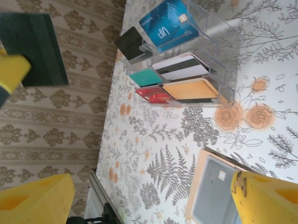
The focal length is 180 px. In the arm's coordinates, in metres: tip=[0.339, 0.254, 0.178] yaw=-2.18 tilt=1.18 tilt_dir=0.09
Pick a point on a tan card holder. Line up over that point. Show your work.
Tan card holder: at (214, 191)
Going straight down, the gripper lands at: (292, 176)
Gap right in the image ≈ -0.090 m
Gap up in the image ≈ -0.016 m
Image right, in the arm's axes = (cos(yaw), sin(yaw)) = (cos(-2.18), sin(-2.18)) = (-0.572, -0.820)
Image up, in the arm's axes = (-sin(yaw), cos(yaw)) = (0.820, -0.572)
Move = gap right × image right + gap up × image up = -0.090 × (-0.572, -0.820) + (-0.016) × (0.820, -0.572) = (0.038, 0.083) m
Target = tip + move = (0.339, 0.254) + (0.038, 0.083) = (0.377, 0.337) m
Distance to move = √(0.038² + 0.083²) = 0.091 m
Already lined up (within 0.02 m)? 0.091 ≥ 0.02, so no
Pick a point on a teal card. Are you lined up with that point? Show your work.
Teal card: at (147, 77)
Going straight down, the gripper lands at: (292, 176)
Gap right in the image ≈ -0.162 m
Gap up in the image ≈ 0.175 m
Image right, in the arm's axes = (cos(yaw), sin(yaw)) = (cos(-2.18), sin(-2.18)) = (-0.572, -0.820)
Image up, in the arm's axes = (-sin(yaw), cos(yaw)) = (0.820, -0.572)
Move = gap right × image right + gap up × image up = -0.162 × (-0.572, -0.820) + 0.175 × (0.820, -0.572) = (0.236, 0.033) m
Target = tip + move = (0.339, 0.254) + (0.236, 0.033) = (0.575, 0.287) m
Distance to move = √(0.236² + 0.033²) = 0.238 m
Lined up (within 0.02 m)? 0.238 ≥ 0.02, so no
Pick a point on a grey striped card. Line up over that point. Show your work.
Grey striped card: at (181, 68)
Going straight down, the gripper lands at: (292, 176)
Gap right in the image ≈ -0.071 m
Gap up in the image ≈ 0.142 m
Image right, in the arm's axes = (cos(yaw), sin(yaw)) = (cos(-2.18), sin(-2.18)) = (-0.572, -0.820)
Image up, in the arm's axes = (-sin(yaw), cos(yaw)) = (0.820, -0.572)
Move = gap right × image right + gap up × image up = -0.071 × (-0.572, -0.820) + 0.142 × (0.820, -0.572) = (0.157, -0.023) m
Target = tip + move = (0.339, 0.254) + (0.157, -0.023) = (0.496, 0.231) m
Distance to move = √(0.157² + (-0.023)²) = 0.159 m
Already lined up (within 0.02 m)? 0.159 ≥ 0.02, so no
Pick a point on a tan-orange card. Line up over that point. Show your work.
Tan-orange card: at (191, 89)
Going straight down, the gripper lands at: (292, 176)
Gap right in the image ≈ -0.077 m
Gap up in the image ≈ 0.118 m
Image right, in the arm's axes = (cos(yaw), sin(yaw)) = (cos(-2.18), sin(-2.18)) = (-0.572, -0.820)
Image up, in the arm's axes = (-sin(yaw), cos(yaw)) = (0.820, -0.572)
Move = gap right × image right + gap up × image up = -0.077 × (-0.572, -0.820) + 0.118 × (0.820, -0.572) = (0.141, -0.004) m
Target = tip + move = (0.339, 0.254) + (0.141, -0.004) = (0.480, 0.250) m
Distance to move = √(0.141² + (-0.004)²) = 0.141 m
Already lined up (within 0.02 m)? 0.141 ≥ 0.02, so no
